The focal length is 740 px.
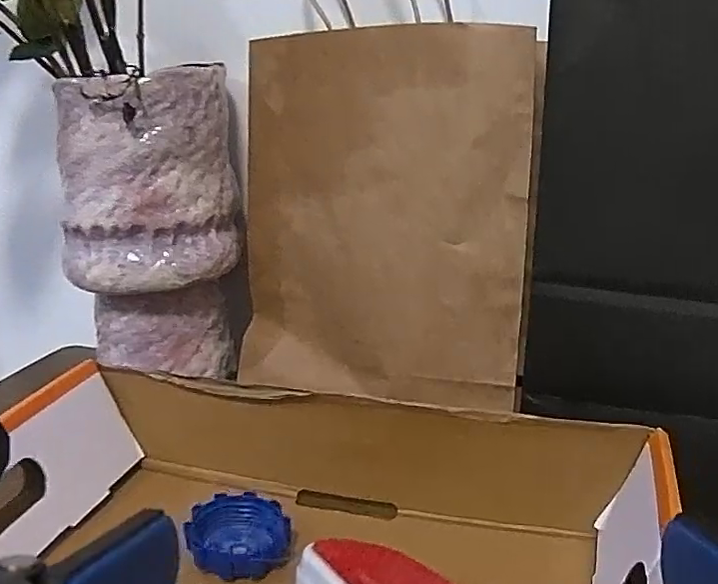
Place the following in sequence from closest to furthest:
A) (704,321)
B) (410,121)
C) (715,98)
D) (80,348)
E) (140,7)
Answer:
(715,98)
(704,321)
(410,121)
(140,7)
(80,348)

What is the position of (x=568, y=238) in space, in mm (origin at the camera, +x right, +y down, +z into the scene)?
(109, -29, 376)

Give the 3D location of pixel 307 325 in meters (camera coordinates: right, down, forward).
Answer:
(-0.036, 0.023, 0.507)

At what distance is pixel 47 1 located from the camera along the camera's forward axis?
42.6cm

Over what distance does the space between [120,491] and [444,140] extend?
28.5 centimetres

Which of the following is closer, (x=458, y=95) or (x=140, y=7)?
(x=458, y=95)

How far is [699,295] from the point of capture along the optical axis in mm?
355

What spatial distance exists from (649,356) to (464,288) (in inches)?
4.71

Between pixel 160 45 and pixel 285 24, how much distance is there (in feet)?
0.378

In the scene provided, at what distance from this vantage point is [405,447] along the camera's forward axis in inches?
15.23

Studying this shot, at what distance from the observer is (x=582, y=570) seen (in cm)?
34.3

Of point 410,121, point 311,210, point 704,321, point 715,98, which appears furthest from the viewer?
point 311,210

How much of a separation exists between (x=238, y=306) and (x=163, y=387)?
0.524ft

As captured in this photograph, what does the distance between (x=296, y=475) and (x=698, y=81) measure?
1.001 feet

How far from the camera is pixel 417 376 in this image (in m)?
0.459

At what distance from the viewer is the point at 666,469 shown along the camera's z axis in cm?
30.0

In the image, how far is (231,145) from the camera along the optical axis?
55.4 centimetres

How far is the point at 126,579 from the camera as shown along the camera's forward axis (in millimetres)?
107

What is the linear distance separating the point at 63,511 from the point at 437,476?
0.208 metres

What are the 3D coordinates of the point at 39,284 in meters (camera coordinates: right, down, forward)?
(-0.322, -0.011, 0.700)

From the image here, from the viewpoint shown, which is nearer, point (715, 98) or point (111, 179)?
point (715, 98)

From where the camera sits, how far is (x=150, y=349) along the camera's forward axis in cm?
51.3

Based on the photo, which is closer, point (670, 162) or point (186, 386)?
point (670, 162)
